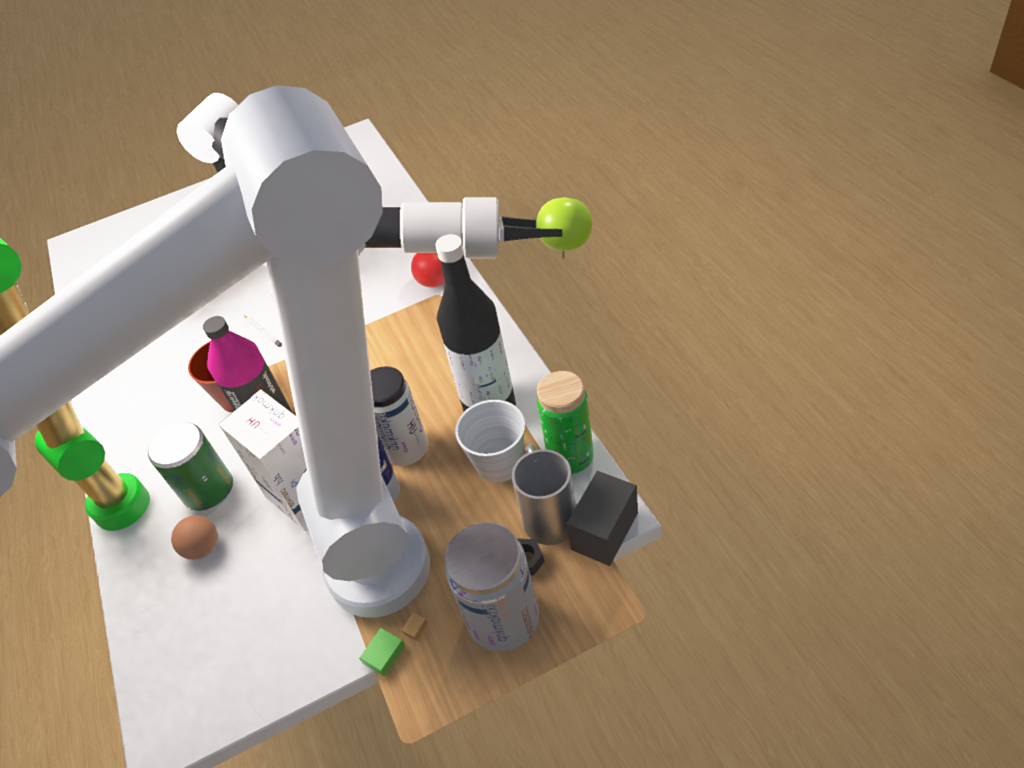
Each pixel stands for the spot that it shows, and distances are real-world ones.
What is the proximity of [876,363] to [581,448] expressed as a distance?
131.3 centimetres

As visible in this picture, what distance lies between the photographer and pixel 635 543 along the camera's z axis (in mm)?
1050

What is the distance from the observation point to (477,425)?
44.42 inches

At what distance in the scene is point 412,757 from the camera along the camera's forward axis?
1.64 metres

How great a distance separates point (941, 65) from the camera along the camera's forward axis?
2883 millimetres

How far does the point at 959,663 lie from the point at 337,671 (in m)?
1.24

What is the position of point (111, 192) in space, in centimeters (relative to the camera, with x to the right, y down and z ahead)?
(-145.3, -69.5, 308.9)

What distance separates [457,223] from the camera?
105.3 centimetres

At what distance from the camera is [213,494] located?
114.4 centimetres

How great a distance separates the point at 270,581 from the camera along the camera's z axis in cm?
107.5

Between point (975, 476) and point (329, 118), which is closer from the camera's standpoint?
point (329, 118)

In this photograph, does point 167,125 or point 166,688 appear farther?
point 167,125

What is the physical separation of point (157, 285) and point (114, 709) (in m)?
1.48

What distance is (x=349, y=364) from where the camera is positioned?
764mm

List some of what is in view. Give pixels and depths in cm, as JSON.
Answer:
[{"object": "can", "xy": [190, 466], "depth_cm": 109.2}]

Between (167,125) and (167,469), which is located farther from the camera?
(167,125)

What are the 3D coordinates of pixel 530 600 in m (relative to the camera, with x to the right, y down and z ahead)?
(0.020, 0.237, 0.932)

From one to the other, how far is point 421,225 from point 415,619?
1.559 ft
